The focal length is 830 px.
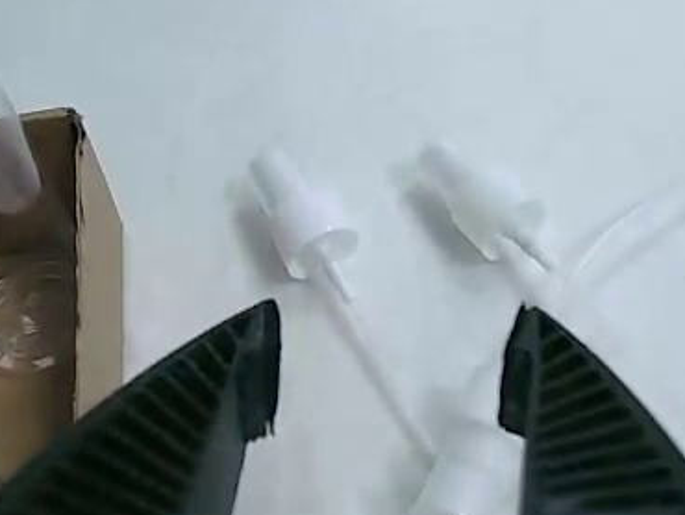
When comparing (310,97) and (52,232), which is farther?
(310,97)

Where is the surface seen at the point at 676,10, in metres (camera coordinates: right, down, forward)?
(0.136, -0.101, 0.339)

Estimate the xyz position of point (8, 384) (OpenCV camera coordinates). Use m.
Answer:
(-0.098, 0.037, 0.247)

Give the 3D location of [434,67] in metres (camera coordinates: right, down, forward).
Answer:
(0.036, -0.074, 0.324)

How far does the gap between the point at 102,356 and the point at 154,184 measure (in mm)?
90

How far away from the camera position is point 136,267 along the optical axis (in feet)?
0.88

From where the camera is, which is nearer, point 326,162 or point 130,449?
point 130,449

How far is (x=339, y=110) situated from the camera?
1.024ft

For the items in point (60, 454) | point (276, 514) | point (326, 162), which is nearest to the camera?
point (60, 454)

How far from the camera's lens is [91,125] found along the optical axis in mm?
315

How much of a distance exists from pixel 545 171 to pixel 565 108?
0.110ft

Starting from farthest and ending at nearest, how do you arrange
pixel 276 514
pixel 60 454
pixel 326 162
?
pixel 326 162 → pixel 276 514 → pixel 60 454

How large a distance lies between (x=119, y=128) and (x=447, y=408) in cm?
16.5

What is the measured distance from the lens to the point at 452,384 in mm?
238

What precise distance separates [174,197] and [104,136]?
1.79 inches

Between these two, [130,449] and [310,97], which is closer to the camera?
[130,449]

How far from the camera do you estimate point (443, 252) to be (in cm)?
26.7

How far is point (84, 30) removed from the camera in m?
0.35

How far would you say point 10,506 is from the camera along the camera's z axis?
0.09 meters

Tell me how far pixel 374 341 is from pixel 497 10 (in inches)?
6.68

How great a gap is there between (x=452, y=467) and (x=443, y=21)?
198 millimetres

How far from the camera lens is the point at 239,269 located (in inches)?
10.51

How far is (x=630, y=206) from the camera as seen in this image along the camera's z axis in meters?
0.28
